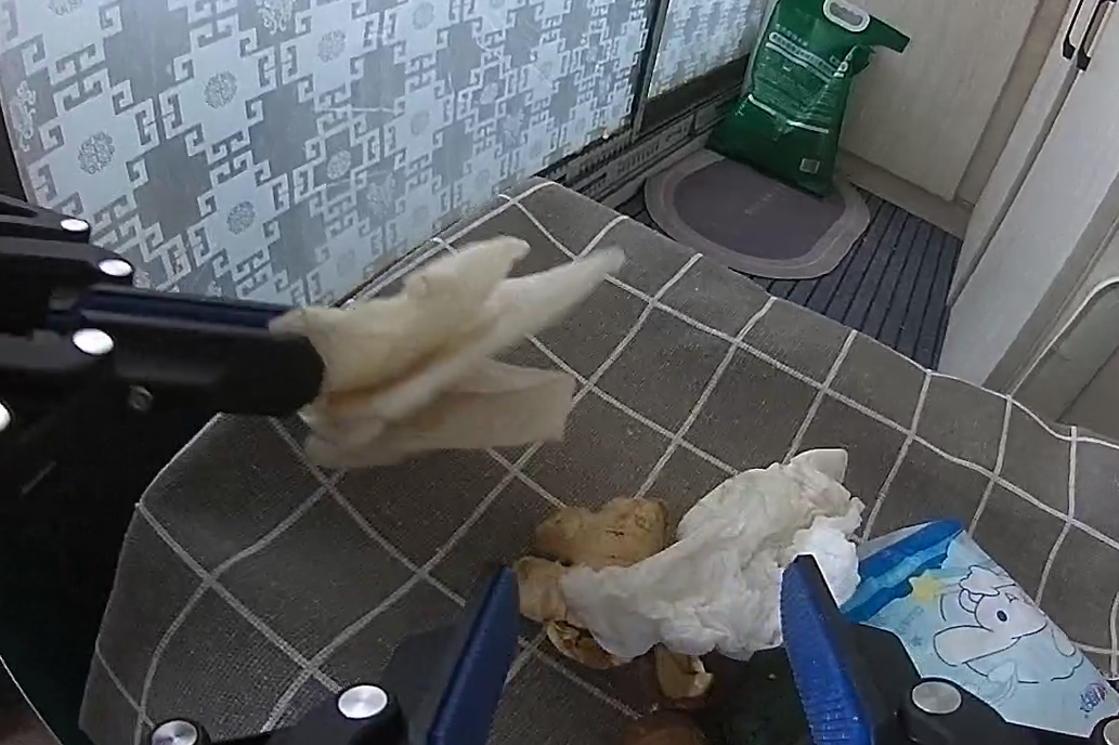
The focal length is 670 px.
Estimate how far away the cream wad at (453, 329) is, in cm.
13.9
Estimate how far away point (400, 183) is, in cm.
63.2
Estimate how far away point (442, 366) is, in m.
0.13
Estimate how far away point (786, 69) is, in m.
1.19
